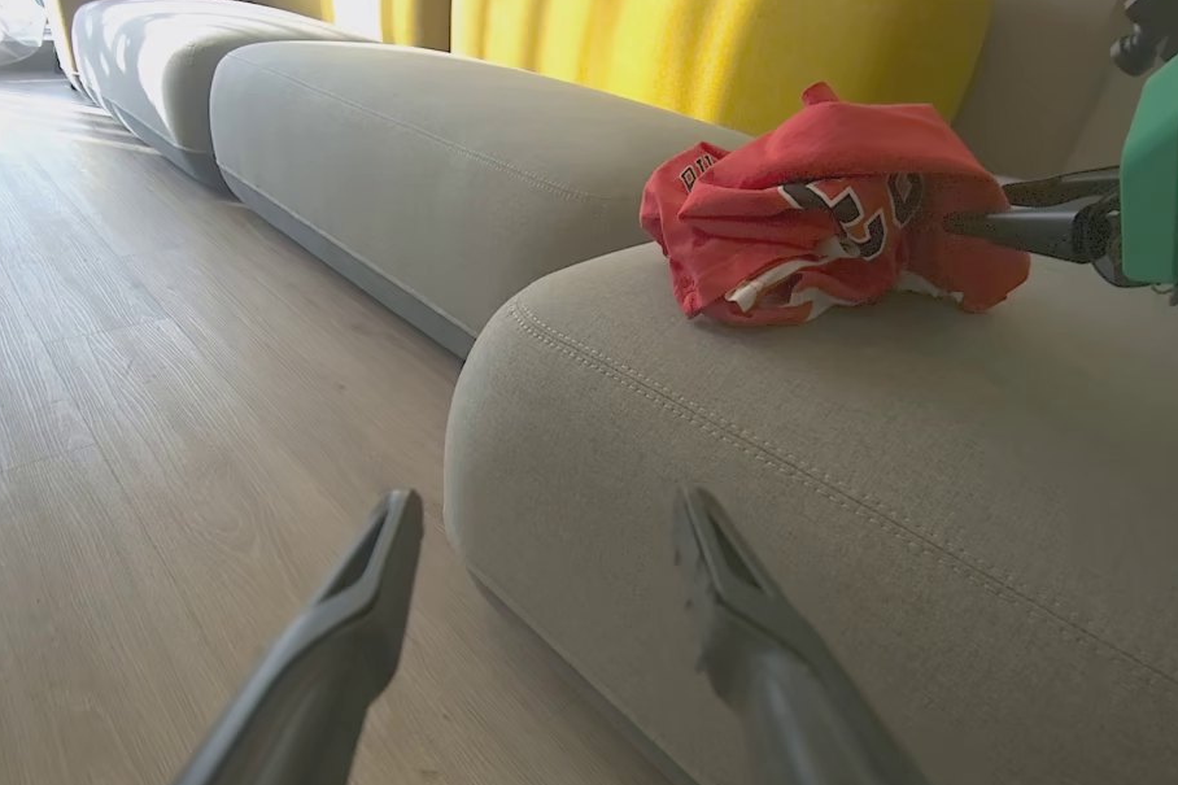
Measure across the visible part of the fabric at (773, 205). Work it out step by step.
True size ~ 21.1 cm
Edge pixels: (641, 215), (1000, 190)
Size in pixels = sqrt((1000 - 641)**2 + (215 - 190)**2) = 360 px
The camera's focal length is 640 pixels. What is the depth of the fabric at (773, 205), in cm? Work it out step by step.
Distance = focal length * true size / size in pixels = 640 * 21.1 / 360 = 37.5 cm
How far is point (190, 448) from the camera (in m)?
0.810
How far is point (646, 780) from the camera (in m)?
0.536
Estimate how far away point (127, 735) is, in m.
0.511
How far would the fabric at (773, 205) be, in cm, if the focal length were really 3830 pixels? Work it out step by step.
Distance = focal length * true size / size in pixels = 3830 * 21.1 / 360 = 224.5 cm
